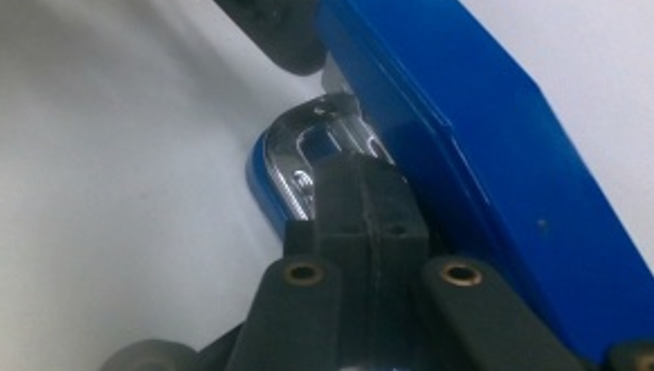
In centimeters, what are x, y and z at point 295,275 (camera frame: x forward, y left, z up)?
(7.0, 0.5, -1.3)

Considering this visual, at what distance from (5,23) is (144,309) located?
11.4cm

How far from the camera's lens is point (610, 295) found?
0.078 m

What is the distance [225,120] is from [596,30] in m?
0.147

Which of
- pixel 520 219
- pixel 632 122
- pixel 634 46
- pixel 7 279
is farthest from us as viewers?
pixel 634 46

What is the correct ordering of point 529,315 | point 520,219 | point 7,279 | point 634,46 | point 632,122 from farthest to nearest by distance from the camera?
point 634,46
point 632,122
point 7,279
point 520,219
point 529,315

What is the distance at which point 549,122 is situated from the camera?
0.087m

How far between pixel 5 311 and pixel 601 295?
0.401ft

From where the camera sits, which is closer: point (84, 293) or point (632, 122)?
point (84, 293)

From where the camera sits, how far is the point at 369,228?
75 millimetres

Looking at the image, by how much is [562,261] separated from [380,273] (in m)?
0.031

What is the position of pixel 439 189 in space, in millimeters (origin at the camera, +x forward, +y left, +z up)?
(76, -17, -1)

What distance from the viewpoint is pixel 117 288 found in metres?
0.117

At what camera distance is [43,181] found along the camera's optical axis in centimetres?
12.9

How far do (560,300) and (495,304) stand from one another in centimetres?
1.8

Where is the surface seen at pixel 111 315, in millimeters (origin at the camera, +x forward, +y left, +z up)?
(113, 51, -30)

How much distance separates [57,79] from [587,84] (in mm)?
177

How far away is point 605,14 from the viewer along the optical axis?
0.196 m

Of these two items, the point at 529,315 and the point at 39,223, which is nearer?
the point at 529,315

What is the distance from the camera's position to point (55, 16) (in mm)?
161

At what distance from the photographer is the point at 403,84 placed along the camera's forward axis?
86mm

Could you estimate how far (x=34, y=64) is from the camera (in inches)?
5.88
